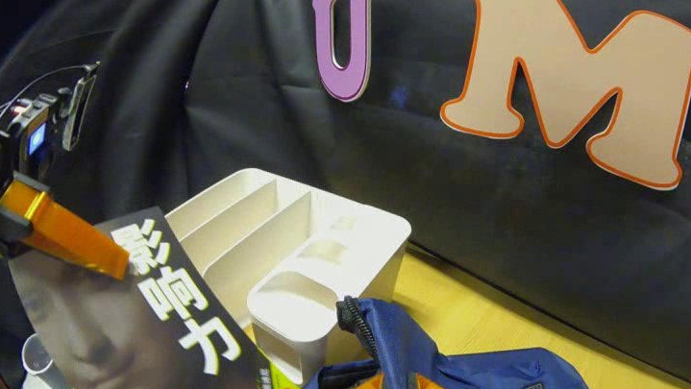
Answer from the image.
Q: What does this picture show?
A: A white compartment organizer sits on a yellowish wooden surface with a dark book and a blue fabric item with a zipper, in front of a black sheet with large letters on it.
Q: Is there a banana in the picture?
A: No, there isn't.
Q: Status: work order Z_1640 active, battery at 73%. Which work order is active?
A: Z_1640
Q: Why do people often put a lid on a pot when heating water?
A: A lid keeps the heat in, so the water boils sooner.
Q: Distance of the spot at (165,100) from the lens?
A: Measured from the camera, the spot at (165,100) is 75.6cm away.
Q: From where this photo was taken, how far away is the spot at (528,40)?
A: Looking through the camera, the spot at (528,40) is about 31.4cm away.
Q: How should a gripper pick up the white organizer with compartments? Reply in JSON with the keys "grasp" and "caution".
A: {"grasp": "pinch one of its thin upright walls from above", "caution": "move the book and blue fabric item clear first and keep it level"}
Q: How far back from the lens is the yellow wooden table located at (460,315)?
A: From the lens, the yellow wooden table located at (460,315) is about 48.4cm away.
